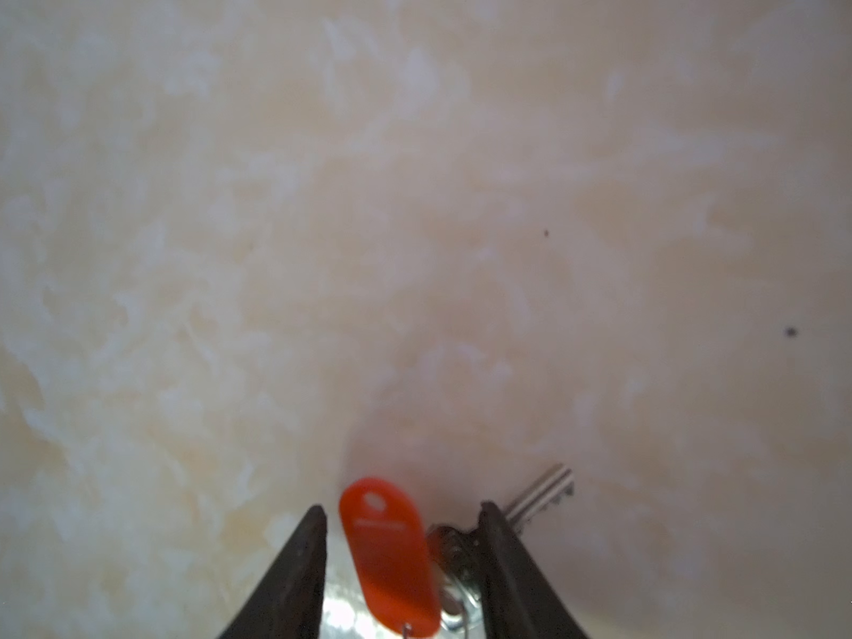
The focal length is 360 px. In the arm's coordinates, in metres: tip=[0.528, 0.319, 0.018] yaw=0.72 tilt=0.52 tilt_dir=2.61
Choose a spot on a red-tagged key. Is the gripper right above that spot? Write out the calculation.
Red-tagged key: pixel (387, 553)
Spot straight below the gripper: (397, 522)
Offset right in the image ≈ -0.002 m
Offset up in the image ≈ -0.007 m
Image right, in the arm's axes = (cos(yaw), sin(yaw)) = (cos(0.72), sin(0.72)) = (0.752, 0.659)
Image up, in the arm's axes = (-sin(yaw), cos(yaw)) = (-0.659, 0.752)
Move = offset right × image right + offset up × image up = -0.002 × (0.752, 0.659) + (-0.007) × (-0.659, 0.752) = (0.003, -0.007) m
Target = tip + move = (0.528, 0.319) + (0.003, -0.007) = (0.531, 0.312) m
Length of the move = √(0.003² + (-0.007)²) = 0.008 m
Lined up (within 0.02 m)? 0.008 < 0.02, so yes
